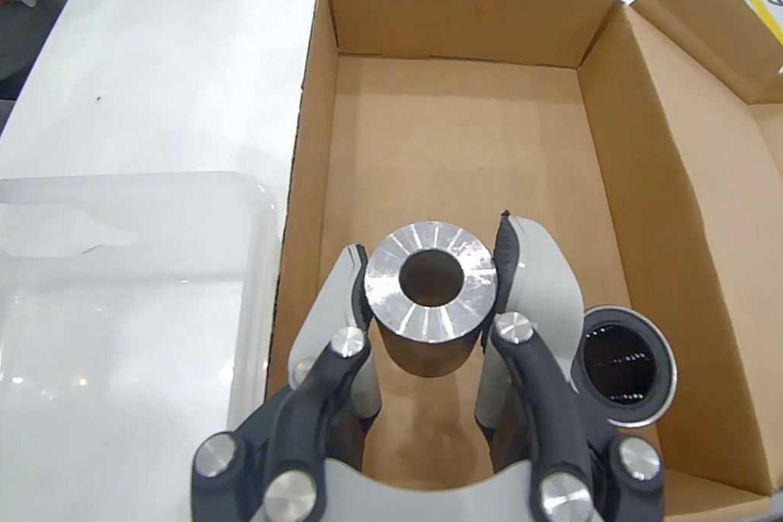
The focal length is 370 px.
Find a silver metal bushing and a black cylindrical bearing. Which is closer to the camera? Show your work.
Silver metal bushing: pixel (445, 271), depth ≈ 11.8 cm
Black cylindrical bearing: pixel (622, 364), depth ≈ 17.1 cm
Depths: 11.8 < 17.1
Closer: silver metal bushing
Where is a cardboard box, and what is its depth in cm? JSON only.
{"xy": [650, 131], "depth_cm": 23.0}
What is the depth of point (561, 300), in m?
0.098
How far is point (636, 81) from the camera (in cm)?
24.2
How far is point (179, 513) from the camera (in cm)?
17.7
